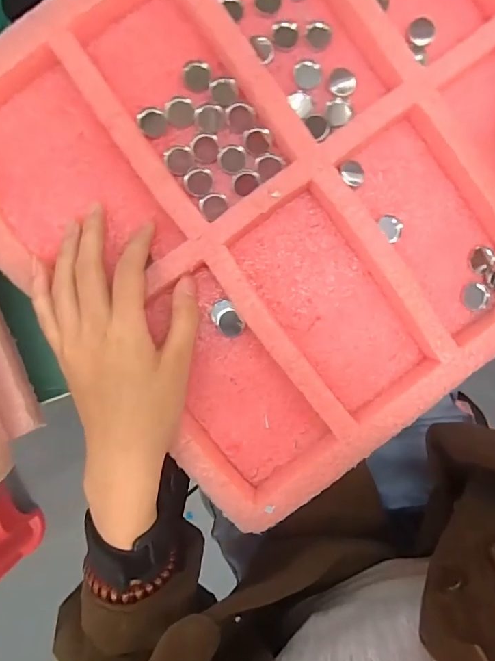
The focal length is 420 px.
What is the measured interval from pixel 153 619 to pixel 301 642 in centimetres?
9.0

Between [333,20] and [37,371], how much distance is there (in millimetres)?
301

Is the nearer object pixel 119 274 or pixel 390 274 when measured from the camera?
pixel 119 274

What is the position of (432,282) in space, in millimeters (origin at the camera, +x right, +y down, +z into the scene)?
(125, -32, 281)

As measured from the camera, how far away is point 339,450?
261 mm

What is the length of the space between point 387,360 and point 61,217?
228 millimetres

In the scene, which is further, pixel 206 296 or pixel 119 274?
pixel 206 296

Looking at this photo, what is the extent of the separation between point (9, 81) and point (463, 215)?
0.972 feet

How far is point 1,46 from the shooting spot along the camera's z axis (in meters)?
0.25

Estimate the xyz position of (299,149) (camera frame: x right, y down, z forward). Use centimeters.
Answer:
(3.2, -11.1, 26.0)

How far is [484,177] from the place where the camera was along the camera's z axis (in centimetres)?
26.9

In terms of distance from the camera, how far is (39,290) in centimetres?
24.5

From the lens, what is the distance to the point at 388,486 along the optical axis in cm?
38.0

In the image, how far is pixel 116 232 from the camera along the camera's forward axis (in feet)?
0.88

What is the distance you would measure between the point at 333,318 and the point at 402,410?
2.88 inches

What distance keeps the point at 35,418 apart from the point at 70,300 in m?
0.08

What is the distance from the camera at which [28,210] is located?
0.26m

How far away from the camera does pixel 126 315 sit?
0.23 m

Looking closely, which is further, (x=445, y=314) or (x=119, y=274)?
(x=445, y=314)

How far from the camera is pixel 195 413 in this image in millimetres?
272

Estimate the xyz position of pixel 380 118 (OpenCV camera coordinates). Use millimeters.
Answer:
(83, -132, 262)
